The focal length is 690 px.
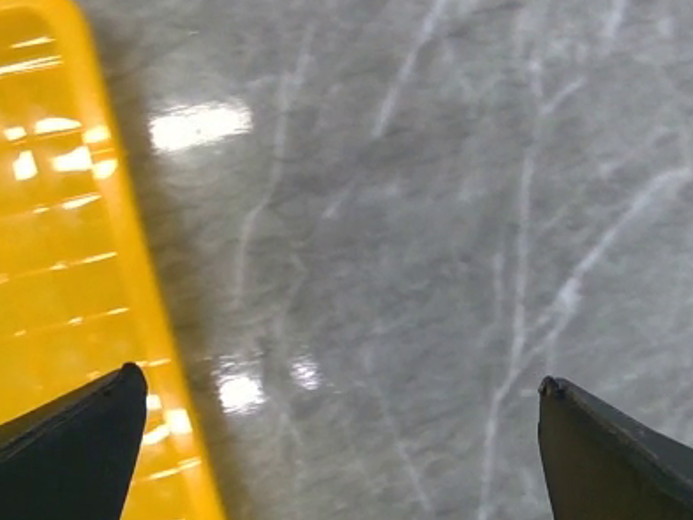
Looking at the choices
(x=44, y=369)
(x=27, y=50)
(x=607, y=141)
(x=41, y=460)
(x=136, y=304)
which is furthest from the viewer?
(x=607, y=141)

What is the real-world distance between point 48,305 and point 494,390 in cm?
22.4

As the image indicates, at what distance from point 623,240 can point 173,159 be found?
229 mm

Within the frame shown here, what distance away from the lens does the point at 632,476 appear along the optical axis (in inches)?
3.73

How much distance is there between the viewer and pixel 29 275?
316 mm

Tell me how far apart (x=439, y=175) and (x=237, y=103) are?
101 millimetres

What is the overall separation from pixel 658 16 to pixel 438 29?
0.372 feet

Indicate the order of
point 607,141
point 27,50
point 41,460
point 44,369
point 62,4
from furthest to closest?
1. point 607,141
2. point 44,369
3. point 27,50
4. point 62,4
5. point 41,460

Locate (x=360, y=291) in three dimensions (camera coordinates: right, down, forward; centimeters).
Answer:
(0.7, 1.6, 34.1)

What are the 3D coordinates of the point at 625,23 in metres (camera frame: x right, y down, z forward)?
(0.137, -0.116, 0.342)

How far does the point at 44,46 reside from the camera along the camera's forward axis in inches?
11.76

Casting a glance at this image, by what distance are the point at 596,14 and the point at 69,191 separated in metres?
0.262

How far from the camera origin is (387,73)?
328 millimetres

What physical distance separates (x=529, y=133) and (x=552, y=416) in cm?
23.0

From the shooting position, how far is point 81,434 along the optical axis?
118 mm

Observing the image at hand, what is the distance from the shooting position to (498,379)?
35.8cm

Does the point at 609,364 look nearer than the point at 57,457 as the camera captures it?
No

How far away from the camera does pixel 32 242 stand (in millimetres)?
314

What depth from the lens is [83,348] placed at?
324mm

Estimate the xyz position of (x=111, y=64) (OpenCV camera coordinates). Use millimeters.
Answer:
(-102, -85, 310)

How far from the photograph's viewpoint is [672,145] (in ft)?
1.164

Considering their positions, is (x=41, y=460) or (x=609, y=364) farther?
(x=609, y=364)

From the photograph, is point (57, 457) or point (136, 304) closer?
point (57, 457)
